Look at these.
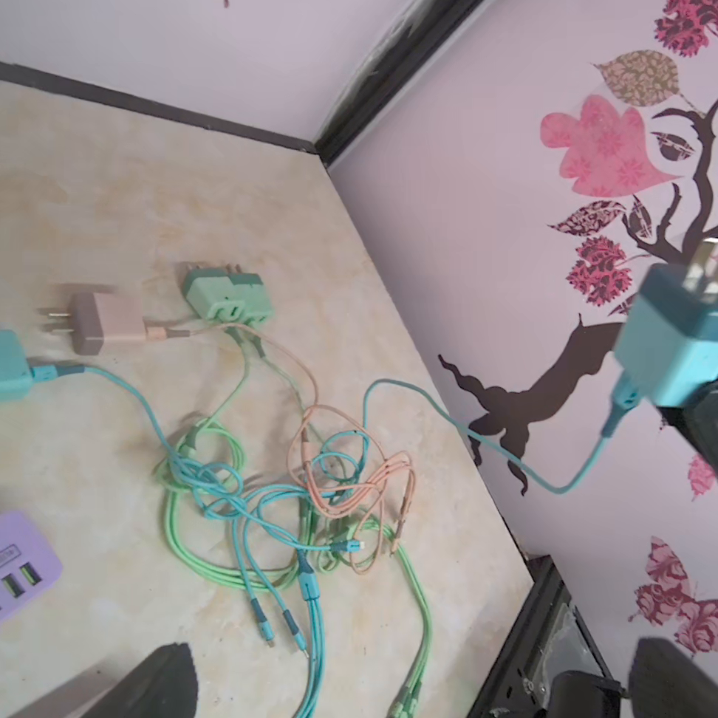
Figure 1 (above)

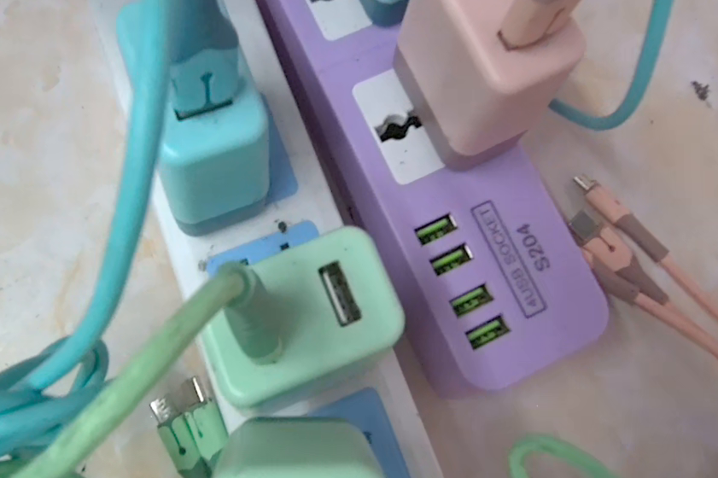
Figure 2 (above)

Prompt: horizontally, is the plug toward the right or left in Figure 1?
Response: left

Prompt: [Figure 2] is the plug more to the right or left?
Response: right

